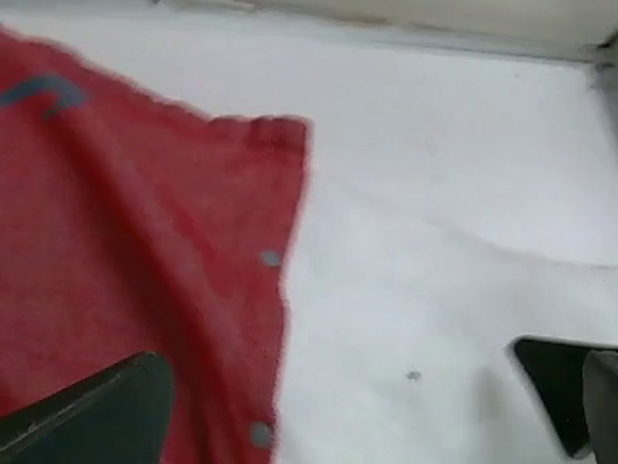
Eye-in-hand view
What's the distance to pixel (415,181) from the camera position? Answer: That's 652 millimetres.
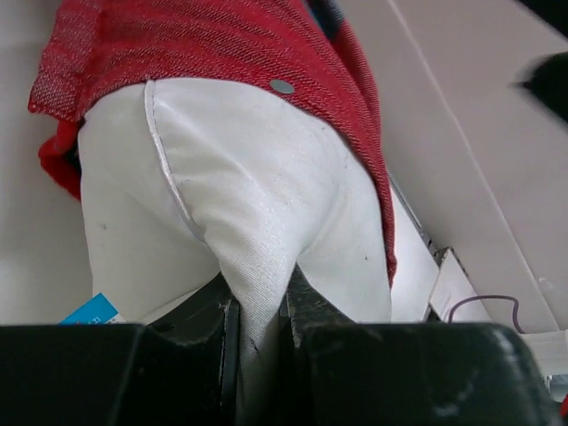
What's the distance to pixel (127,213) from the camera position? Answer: That's 149 millimetres.
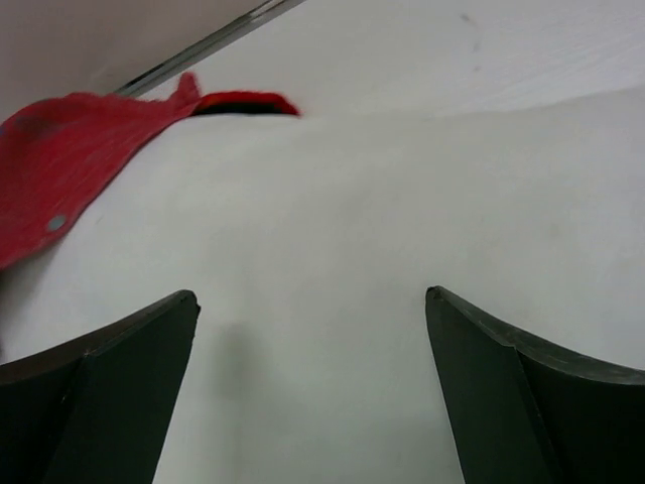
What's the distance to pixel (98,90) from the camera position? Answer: That's 587 millimetres.
